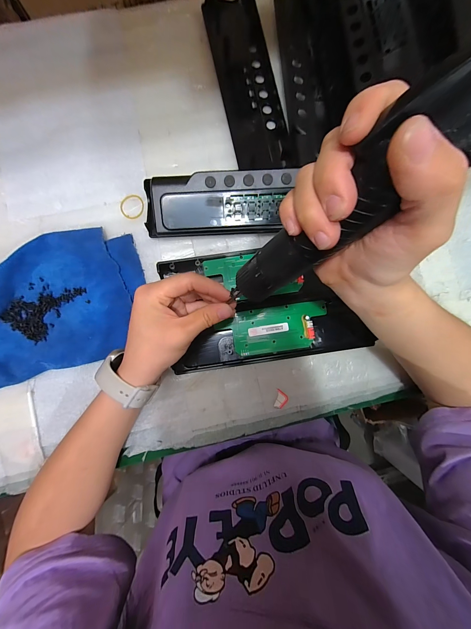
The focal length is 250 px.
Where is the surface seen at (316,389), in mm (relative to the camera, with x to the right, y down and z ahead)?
(101, 93, 318)

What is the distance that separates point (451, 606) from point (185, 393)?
0.853 feet

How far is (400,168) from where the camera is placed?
0.101 m

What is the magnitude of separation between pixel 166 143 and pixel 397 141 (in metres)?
0.321

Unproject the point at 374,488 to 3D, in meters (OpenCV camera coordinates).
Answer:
(0.125, 0.157, 0.230)

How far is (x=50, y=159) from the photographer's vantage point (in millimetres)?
321

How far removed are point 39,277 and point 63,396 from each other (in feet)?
0.486

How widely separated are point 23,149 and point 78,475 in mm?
387

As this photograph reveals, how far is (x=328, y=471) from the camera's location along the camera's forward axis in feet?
0.839

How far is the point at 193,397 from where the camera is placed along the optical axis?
312 mm

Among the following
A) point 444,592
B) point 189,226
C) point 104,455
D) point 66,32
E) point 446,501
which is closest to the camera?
point 444,592

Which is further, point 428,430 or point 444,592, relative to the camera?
point 428,430

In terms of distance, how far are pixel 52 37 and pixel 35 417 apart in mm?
493

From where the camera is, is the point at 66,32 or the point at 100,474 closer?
the point at 100,474

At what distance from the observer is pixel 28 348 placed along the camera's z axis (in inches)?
12.03

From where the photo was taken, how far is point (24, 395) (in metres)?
0.306

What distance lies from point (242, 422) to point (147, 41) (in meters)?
0.512

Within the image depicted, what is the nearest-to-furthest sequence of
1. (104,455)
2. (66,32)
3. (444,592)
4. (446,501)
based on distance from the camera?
(444,592) → (446,501) → (104,455) → (66,32)

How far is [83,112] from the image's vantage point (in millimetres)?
327

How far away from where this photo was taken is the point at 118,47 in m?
0.340

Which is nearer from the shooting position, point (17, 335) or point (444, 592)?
point (444, 592)

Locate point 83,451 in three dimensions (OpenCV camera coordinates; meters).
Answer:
(-0.146, 0.131, 0.244)

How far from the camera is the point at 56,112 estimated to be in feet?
1.069
